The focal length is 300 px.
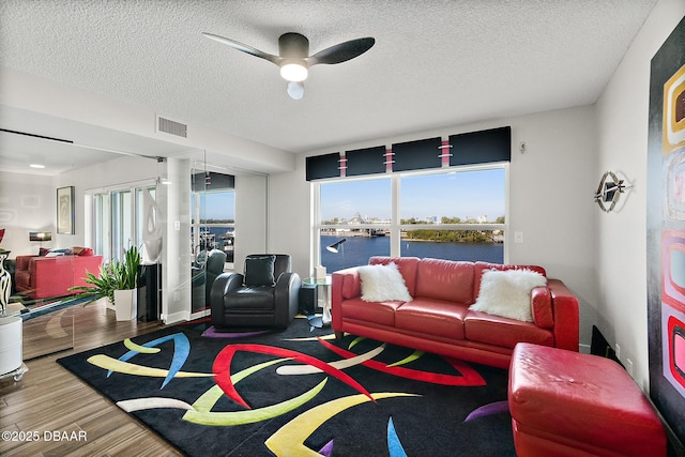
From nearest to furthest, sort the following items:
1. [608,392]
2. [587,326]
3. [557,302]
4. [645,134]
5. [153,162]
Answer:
[608,392] < [645,134] < [557,302] < [587,326] < [153,162]

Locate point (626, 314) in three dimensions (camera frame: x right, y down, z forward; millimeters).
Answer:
(2013, 606, 2148)

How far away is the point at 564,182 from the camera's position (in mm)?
3166

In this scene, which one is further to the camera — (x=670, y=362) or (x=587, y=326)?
(x=587, y=326)

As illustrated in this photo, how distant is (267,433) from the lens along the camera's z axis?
1821 millimetres

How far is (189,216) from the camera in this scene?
4.15 metres

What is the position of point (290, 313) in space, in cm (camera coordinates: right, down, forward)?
(-63, 103, 369)

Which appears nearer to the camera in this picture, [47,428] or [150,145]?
[47,428]

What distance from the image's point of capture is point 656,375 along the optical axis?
1626 millimetres

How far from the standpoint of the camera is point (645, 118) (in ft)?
6.02

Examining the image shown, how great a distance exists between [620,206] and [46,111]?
4.57m

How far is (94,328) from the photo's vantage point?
12.1 ft

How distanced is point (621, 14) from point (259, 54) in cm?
211

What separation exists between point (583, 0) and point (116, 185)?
19.0ft

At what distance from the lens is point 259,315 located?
11.7 feet

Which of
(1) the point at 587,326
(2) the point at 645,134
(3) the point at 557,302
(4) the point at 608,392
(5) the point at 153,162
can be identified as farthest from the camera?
(5) the point at 153,162

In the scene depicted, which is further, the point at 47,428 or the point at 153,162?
the point at 153,162

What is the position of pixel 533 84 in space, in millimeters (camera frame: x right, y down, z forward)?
(1650, -1248, 2619)

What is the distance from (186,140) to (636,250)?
421 cm

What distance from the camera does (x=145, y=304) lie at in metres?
4.00

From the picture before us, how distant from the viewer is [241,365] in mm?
2703

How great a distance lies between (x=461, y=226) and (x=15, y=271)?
462 cm

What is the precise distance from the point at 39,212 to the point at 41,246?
0.33m
